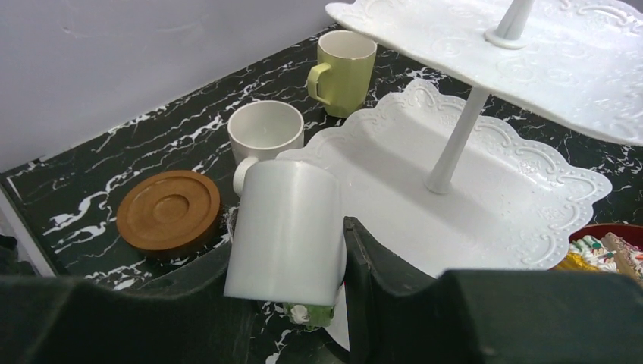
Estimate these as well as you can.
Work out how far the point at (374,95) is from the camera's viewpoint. About 578 millimeters.
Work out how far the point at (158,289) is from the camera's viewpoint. About 67 millimeters.
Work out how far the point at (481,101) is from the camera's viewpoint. About 204 millimeters.
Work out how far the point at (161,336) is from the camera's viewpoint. About 53 millimeters.
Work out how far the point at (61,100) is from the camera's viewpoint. About 472 millimeters.
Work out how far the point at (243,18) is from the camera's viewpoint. About 625 millimeters.
